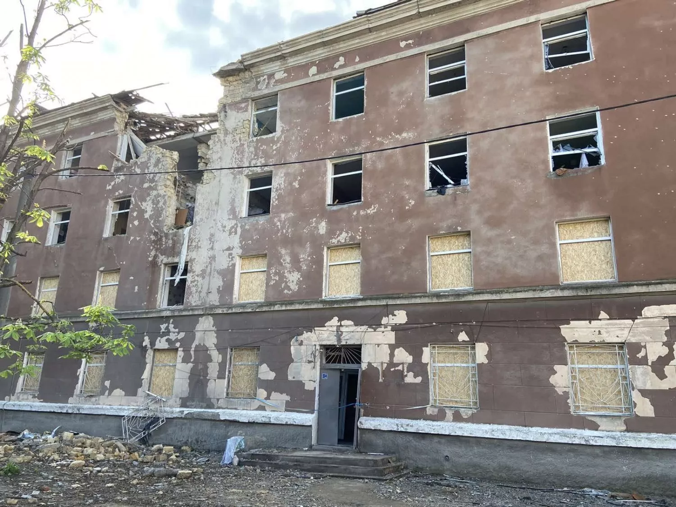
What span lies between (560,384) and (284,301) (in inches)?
311

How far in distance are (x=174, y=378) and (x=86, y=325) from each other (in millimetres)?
4610

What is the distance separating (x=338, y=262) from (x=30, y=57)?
9095 mm

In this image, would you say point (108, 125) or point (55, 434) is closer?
point (55, 434)

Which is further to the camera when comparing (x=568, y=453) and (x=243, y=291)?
(x=243, y=291)

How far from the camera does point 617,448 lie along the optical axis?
34.3 ft

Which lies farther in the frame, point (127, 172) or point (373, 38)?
point (127, 172)

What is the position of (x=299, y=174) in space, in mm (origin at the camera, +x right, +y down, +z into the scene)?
(-1288, -2605, 16344)

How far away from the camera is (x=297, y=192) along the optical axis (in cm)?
1616

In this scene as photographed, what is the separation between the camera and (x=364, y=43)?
16.5 m

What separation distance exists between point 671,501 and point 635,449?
104cm

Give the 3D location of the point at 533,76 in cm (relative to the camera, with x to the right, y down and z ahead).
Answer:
(539, -488, 1366)

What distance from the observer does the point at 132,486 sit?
10375 mm

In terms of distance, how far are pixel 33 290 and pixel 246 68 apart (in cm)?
1229

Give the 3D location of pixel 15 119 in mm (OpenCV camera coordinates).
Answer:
(-5809, -2411, 8914)

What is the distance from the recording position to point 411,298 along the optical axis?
43.8 ft

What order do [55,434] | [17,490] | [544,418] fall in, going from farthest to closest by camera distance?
[55,434], [544,418], [17,490]

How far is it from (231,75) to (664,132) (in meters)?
14.3

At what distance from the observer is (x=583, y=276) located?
39.1 ft

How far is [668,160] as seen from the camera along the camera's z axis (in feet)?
38.1

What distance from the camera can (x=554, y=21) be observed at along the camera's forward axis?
45.8 ft

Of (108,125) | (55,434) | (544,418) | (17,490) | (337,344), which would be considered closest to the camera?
(17,490)

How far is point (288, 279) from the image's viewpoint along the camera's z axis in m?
15.4
